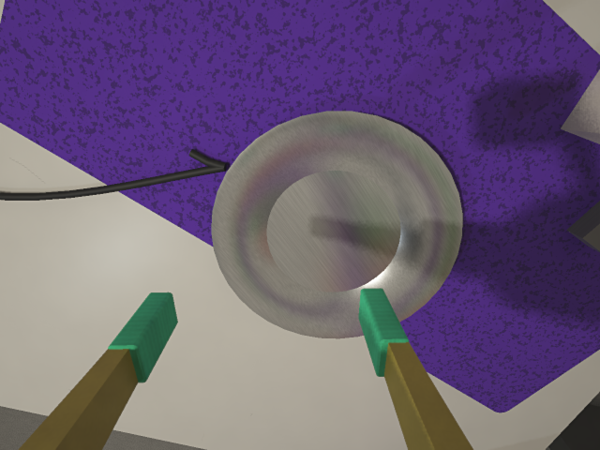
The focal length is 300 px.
Tell me the distance between the camera and the plate at (336, 221).
=> 20.8 cm
Tell me the distance between the camera and the surface at (471, 384).
=> 26.6 cm
Tell me the distance between the camera and the surface at (149, 441).
=> 145.3 cm
Tell me the distance between the camera and the surface at (252, 270).
=> 21.9 cm
Tell me the distance between the camera and the surface at (97, 290).
=> 24.8 cm
Tell me the distance between the camera and the surface at (125, 242).
=> 22.9 cm
what is distance of the surface at (36, 183) to the camera
=> 21.4 cm
Please report the distance between the lens and the surface at (564, 135).
=> 18.2 cm
